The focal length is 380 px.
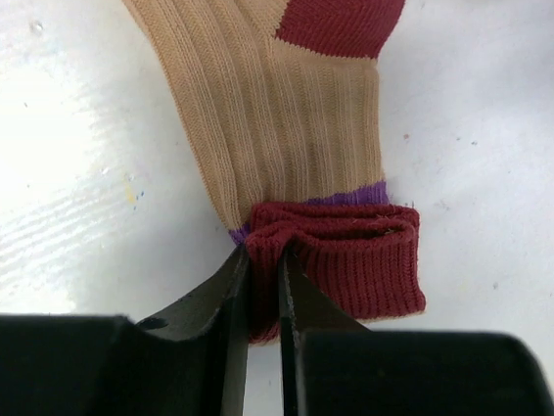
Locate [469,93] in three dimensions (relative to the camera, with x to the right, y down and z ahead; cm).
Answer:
(9.3, -5.5, 18.2)

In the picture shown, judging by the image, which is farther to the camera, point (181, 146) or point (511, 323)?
point (511, 323)

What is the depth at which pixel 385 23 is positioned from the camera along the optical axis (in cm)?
14.9

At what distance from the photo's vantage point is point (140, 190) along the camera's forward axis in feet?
0.470

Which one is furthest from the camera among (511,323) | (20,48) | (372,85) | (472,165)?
(511,323)

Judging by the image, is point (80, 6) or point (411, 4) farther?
point (411, 4)

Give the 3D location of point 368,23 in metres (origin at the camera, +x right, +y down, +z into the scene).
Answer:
(0.035, -0.071, 0.147)

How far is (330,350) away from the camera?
3.3cm

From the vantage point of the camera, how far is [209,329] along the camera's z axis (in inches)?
2.67

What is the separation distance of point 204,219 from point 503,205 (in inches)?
6.16

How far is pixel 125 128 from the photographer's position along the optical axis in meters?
0.138

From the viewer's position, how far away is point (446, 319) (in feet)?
0.654

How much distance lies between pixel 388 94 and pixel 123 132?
0.111m

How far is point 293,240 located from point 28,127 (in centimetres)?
9.9

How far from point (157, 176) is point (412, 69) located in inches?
4.73

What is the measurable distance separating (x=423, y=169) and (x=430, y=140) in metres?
0.014

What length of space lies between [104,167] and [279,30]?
0.269 ft

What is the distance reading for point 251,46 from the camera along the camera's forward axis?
0.460 feet

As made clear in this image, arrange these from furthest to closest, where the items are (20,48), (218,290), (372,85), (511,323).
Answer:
1. (511,323)
2. (372,85)
3. (20,48)
4. (218,290)

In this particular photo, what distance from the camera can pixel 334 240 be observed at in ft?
0.491

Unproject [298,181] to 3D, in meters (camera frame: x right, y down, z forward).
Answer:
(0.008, -0.010, 0.152)

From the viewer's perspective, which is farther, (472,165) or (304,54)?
(472,165)

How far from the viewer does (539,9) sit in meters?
0.187
